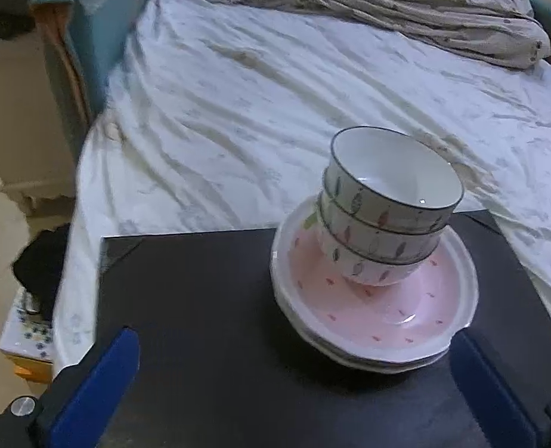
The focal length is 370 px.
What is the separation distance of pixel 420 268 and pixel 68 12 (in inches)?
20.31

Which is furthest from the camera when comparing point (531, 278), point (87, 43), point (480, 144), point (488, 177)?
point (480, 144)

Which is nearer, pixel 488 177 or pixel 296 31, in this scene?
pixel 488 177

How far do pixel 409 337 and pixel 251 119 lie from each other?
37.0cm

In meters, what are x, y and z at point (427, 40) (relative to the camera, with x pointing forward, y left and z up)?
(0.879, -0.424, 0.517)

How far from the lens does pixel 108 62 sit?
524mm

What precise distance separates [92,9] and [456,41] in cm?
91.8

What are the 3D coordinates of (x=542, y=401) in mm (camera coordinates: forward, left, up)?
(61, -61, -42)

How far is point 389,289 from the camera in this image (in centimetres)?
33.3

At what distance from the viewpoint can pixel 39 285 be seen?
0.541 meters

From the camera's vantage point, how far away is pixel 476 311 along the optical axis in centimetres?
34.3

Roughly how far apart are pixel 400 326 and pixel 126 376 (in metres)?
0.263

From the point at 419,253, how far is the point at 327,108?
0.351 metres

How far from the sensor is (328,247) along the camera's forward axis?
0.302 m

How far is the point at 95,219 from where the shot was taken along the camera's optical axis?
1.214 feet

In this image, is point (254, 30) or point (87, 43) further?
point (254, 30)

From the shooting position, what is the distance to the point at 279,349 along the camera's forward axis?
0.303 meters

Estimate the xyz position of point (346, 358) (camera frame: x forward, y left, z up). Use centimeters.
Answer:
(26.8, -5.5, -10.5)

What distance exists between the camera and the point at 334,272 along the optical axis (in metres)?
0.342

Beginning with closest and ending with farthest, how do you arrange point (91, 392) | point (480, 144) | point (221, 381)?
point (91, 392), point (221, 381), point (480, 144)

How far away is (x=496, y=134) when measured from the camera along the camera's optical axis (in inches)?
22.50

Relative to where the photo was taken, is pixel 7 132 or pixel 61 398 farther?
pixel 7 132

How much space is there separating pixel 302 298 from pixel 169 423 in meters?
0.151
